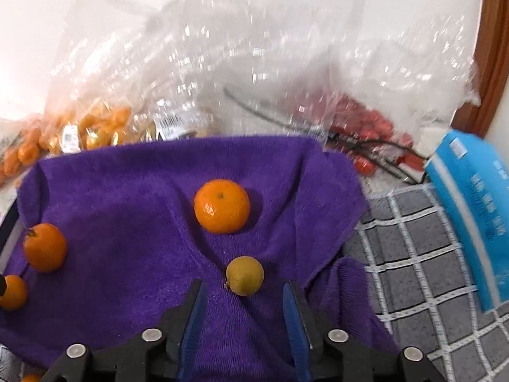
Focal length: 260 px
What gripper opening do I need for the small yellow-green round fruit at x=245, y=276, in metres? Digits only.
0.024
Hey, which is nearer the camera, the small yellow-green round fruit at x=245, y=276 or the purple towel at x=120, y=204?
small yellow-green round fruit
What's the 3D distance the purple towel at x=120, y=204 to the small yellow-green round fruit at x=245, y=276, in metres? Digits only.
0.145
